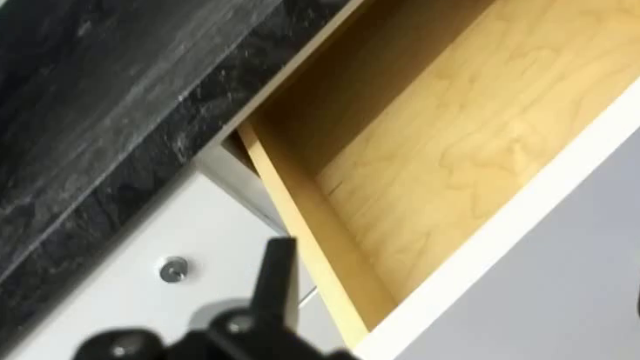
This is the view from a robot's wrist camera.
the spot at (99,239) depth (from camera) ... 18.8 in.
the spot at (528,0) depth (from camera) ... 20.1 in.
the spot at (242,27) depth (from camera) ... 18.1 in.
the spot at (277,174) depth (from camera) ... 17.4 in.
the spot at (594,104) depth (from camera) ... 15.7 in.
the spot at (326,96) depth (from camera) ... 25.0 in.
